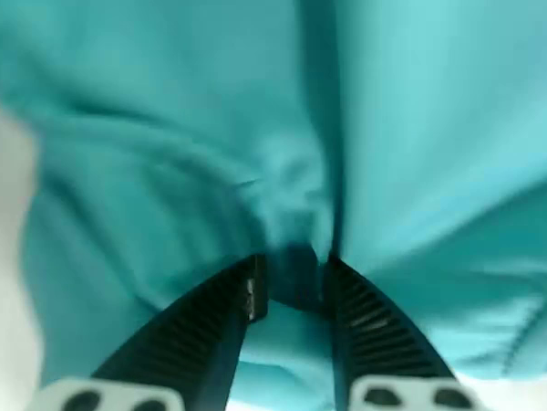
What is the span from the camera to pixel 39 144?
123 millimetres

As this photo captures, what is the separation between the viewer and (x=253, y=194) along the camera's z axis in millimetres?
124

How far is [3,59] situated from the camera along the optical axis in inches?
4.44

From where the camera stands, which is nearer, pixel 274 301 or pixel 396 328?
pixel 396 328

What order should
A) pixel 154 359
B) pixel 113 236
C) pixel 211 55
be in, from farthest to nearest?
pixel 113 236
pixel 211 55
pixel 154 359

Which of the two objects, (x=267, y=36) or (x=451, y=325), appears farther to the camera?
(x=451, y=325)

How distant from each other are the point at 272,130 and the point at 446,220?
2.38 inches

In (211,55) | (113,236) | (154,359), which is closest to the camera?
(154,359)

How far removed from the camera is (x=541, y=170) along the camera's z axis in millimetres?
115

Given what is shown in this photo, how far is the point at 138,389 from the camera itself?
0.243 feet

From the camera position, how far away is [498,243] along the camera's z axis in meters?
0.13

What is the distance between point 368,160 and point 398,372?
0.189 ft

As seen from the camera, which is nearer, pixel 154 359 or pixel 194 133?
pixel 154 359

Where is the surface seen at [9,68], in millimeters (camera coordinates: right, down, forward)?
(-71, -37, 114)

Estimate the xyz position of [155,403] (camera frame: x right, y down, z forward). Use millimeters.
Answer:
(-20, 34, 72)

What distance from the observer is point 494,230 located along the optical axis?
0.413 ft

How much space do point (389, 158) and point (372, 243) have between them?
0.03 m

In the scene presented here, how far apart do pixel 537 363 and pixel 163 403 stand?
0.13 metres

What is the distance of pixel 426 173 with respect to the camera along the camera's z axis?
119 mm

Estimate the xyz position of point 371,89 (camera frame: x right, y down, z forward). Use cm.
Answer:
(2.6, -3.0, 10.7)

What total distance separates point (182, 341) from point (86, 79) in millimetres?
73

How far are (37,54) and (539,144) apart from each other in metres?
0.14

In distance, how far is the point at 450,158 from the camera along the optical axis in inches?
4.60
